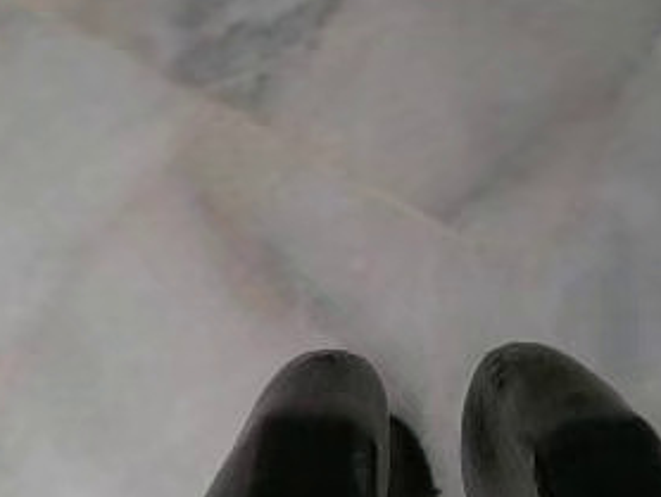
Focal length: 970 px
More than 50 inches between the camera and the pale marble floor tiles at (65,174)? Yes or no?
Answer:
no
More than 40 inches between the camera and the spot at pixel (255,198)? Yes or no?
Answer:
no
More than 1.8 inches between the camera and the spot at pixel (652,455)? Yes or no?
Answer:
yes
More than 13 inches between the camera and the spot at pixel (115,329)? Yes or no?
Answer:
yes
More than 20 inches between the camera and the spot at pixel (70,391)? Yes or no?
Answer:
yes
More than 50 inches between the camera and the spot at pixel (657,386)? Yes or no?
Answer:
no
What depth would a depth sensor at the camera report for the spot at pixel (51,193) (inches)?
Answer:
27.6
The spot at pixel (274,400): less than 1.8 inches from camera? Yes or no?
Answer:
no
